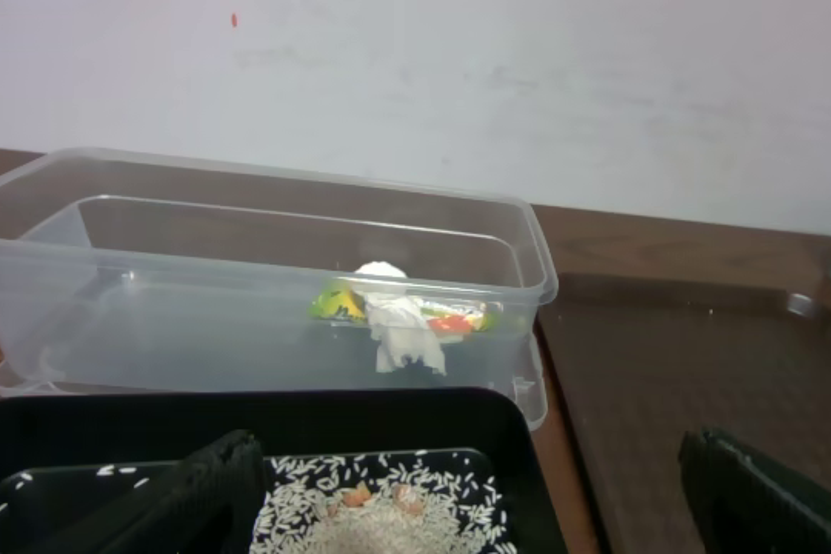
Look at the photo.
How far to the left or right of where the gripper is pointing is the black tray at 57,431? Roughly 19.7 centimeters to the left for the black tray at 57,431.
Robot self-check: advance 6.5 centimeters in gripper direction; still short of the black tray at 57,431? Yes
